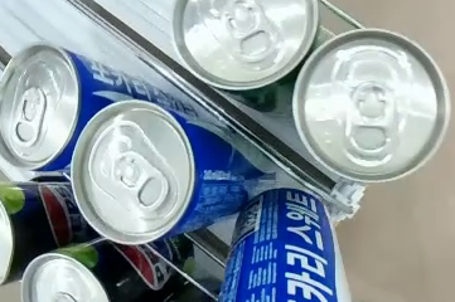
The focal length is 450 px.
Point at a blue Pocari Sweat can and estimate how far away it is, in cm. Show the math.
Pixel: (156, 174)
Opposite edges: (150, 104), (186, 232)
Size in the image = √((186 − 150)² + (232 − 104)²) = 133 px
Physical size ≈ 4.9 cm
Distance = focal length × physical size / size in the image = 450 × 4.9 / 133 = 16.6 cm
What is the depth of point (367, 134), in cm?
15.1
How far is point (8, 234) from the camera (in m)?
0.184
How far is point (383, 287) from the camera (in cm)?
29.5
